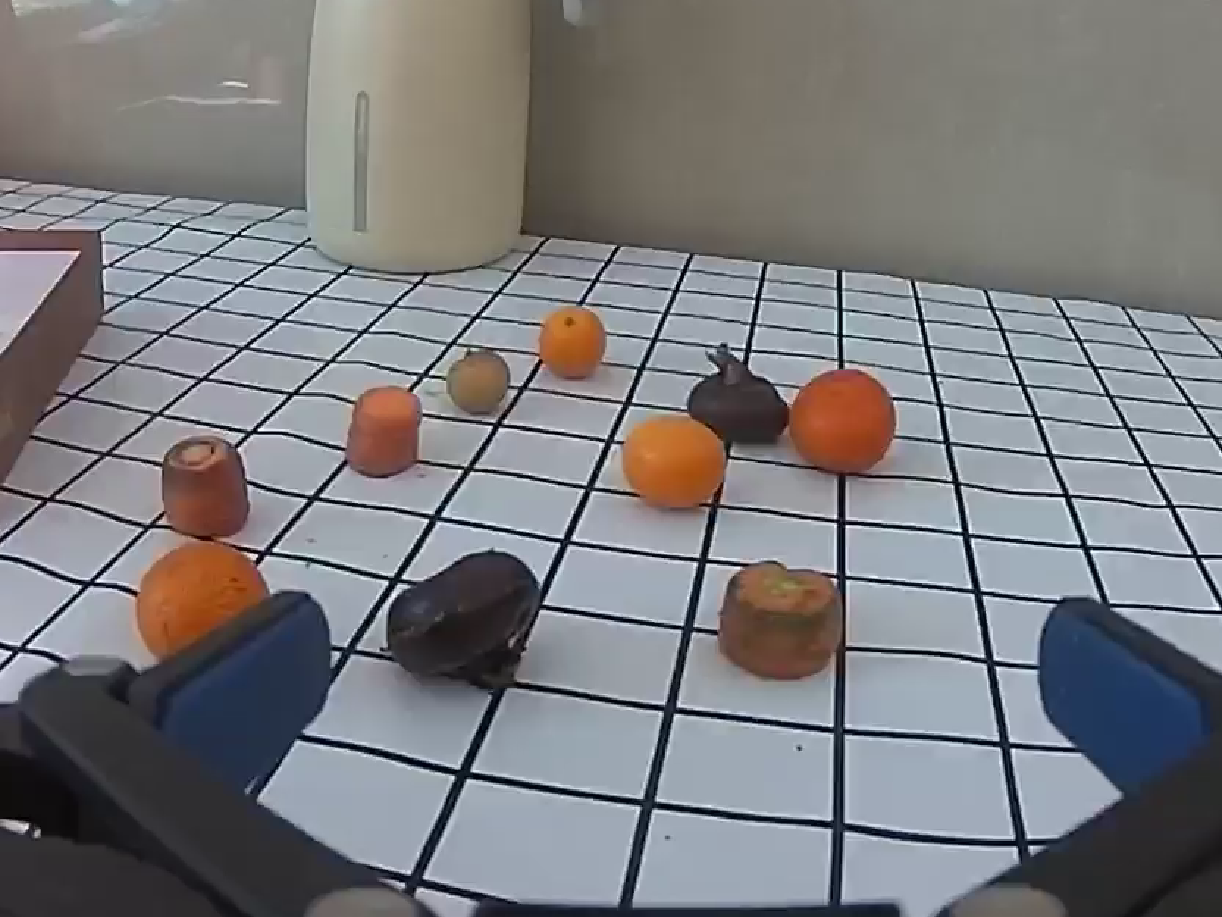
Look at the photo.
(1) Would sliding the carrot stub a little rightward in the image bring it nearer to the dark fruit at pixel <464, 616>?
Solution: No
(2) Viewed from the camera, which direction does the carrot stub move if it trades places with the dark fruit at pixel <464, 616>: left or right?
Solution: Left
